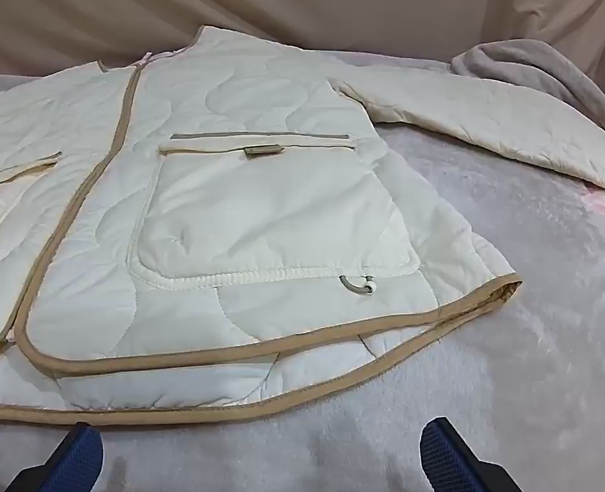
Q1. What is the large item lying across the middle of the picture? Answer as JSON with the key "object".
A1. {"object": "quilted jacket"}

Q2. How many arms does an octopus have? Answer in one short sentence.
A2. An octopus has eight arms.

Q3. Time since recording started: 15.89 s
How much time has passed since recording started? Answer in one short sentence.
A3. 15.89 s have passed since recording started.

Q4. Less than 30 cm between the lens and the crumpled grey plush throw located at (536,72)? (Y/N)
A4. N

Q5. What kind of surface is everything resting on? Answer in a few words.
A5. A soft grey plush blanket

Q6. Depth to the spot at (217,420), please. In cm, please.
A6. 13.4

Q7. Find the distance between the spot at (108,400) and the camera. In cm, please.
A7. 12.9

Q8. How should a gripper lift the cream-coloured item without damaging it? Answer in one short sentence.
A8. Pinch a fold of the padded fabric gently and lift slowly so that the trim and stitching aren't pulled.

